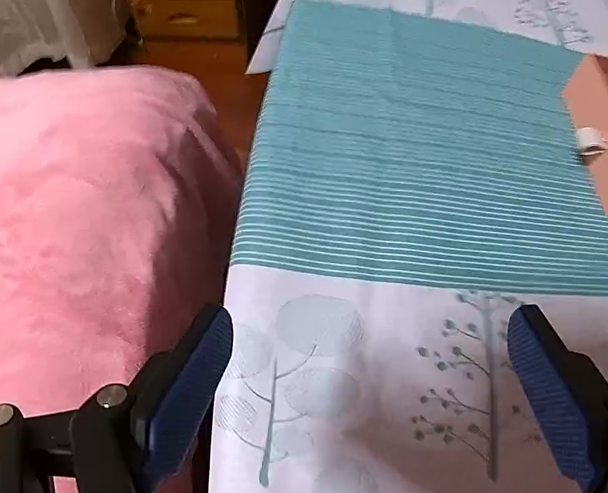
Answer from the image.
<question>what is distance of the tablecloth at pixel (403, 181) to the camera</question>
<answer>25.1 cm</answer>
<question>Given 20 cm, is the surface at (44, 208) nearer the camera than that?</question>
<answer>no</answer>
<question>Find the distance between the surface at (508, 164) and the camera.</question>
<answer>25.5 cm</answer>
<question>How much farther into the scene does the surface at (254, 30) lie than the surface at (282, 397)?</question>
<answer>87.4 cm</answer>
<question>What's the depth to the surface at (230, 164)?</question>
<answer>57.7 cm</answer>
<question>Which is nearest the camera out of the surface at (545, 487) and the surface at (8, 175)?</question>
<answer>the surface at (545, 487)</answer>
